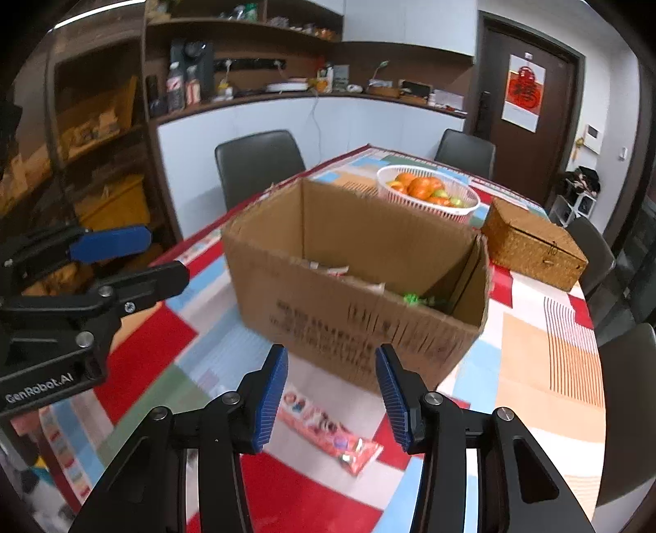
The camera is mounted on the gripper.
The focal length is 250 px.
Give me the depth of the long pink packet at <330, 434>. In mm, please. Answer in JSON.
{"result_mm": 216}

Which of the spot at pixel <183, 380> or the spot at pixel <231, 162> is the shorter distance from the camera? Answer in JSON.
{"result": "spot at pixel <183, 380>"}

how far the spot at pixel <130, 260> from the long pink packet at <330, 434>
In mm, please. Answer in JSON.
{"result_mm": 1192}

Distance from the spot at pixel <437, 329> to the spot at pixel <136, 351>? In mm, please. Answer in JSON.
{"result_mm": 367}

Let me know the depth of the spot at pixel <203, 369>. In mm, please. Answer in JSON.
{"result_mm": 267}

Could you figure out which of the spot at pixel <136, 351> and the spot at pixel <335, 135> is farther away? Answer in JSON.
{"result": "spot at pixel <335, 135>"}

